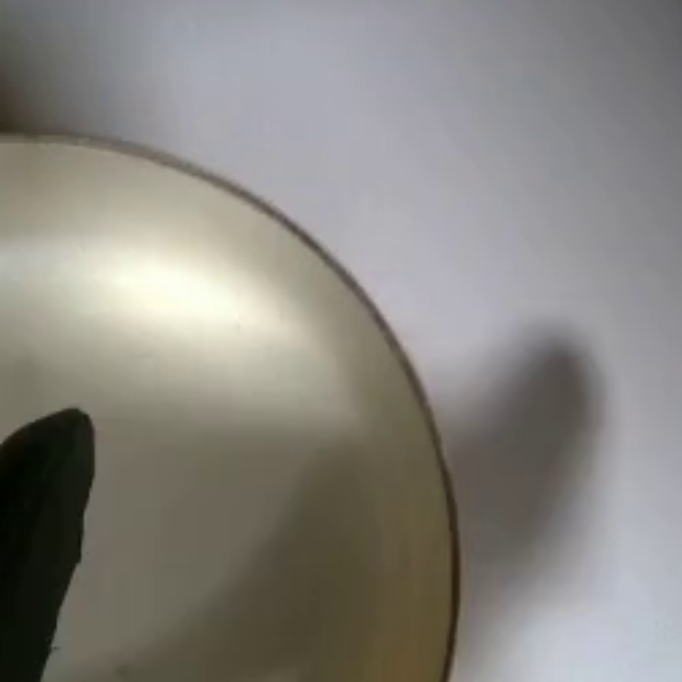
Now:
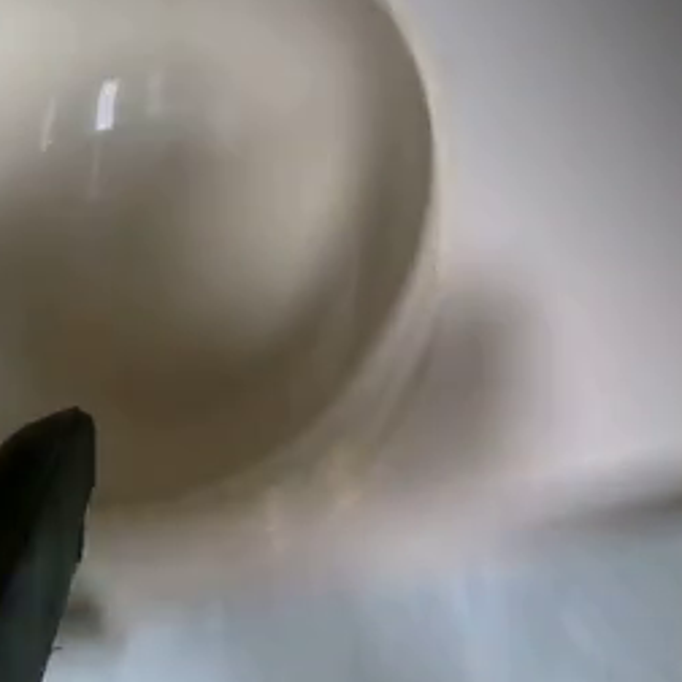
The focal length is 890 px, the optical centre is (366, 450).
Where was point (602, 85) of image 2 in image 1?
[611, 210]
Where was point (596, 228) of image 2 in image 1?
[626, 416]
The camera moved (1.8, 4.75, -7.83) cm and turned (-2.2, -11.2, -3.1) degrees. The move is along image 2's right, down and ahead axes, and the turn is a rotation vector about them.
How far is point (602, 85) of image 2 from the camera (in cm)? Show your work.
Match in image 1: (611, 210)
Lens distortion: small
Corrected for the turn = (611, 210) rotated by (2.2, 11.2, 3.1) degrees = (831, 172)
Shift in x = 831 - 602 = 229 px
Pixels from centre = 831 - 366 = 465 px
Depth = (focal length * move right - pixels from centre * move ahead) / shift = (890 * 1.8 - 465 * (-7.83)) / 229 = (1602 - (-3640.95)) / 229 = 5242.95 / 229 = 22.9 cm
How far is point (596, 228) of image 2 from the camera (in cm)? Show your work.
Match in image 1: (626, 416)
Lens distortion: small
Corrected for the turn = (626, 416) rotated by (2.2, 11.2, 3.1) degrees = (832, 398)
Shift in x = 832 - 596 = 236 px
Pixels from centre = 832 - 366 = 466 px
Depth = (focal length * move right - pixels from centre * move ahead) / shift = (890 * 1.8 - 466 * (-7.83)) / 236 = (1602 - (-3648.78)) / 236 = 5250.78 / 236 = 22.2 cm
